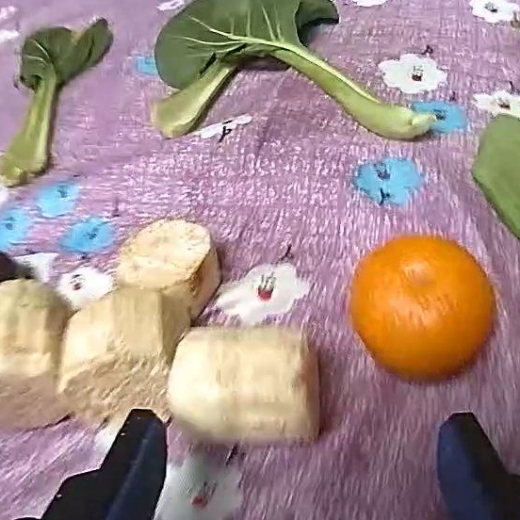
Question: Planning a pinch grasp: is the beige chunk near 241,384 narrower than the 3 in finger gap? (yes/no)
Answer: yes

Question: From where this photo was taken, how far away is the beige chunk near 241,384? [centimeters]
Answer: 12.7 cm

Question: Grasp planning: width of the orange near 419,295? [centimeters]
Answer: 3.3 cm

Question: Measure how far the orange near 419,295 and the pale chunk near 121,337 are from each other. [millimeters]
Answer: 71 mm

